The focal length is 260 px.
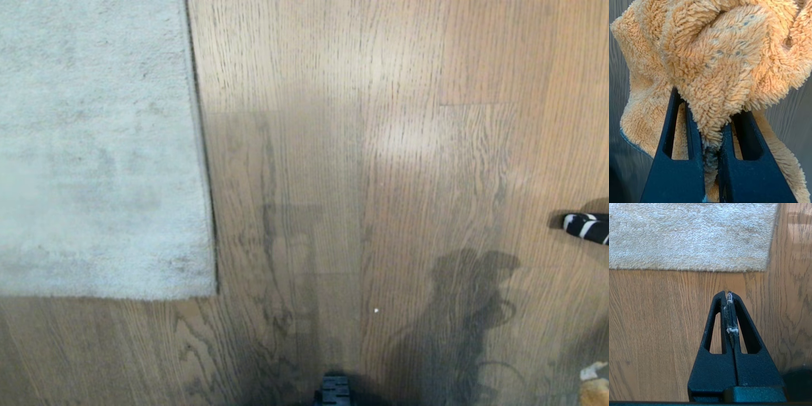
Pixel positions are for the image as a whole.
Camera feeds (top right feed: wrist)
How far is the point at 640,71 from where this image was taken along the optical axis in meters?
0.130

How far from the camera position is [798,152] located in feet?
1.869

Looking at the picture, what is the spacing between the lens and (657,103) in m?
0.128

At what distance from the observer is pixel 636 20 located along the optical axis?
12.0 centimetres

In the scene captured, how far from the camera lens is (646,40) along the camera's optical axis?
12.1 centimetres

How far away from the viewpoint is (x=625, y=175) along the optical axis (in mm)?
547

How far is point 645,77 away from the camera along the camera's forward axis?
5.15 inches

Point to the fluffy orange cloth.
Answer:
(731,33)

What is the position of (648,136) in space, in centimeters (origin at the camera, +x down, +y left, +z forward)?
(1.8, 3.4, 13.3)

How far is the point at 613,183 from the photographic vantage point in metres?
0.464

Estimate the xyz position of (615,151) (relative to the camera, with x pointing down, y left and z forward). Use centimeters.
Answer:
(10.3, 19.9, 50.8)
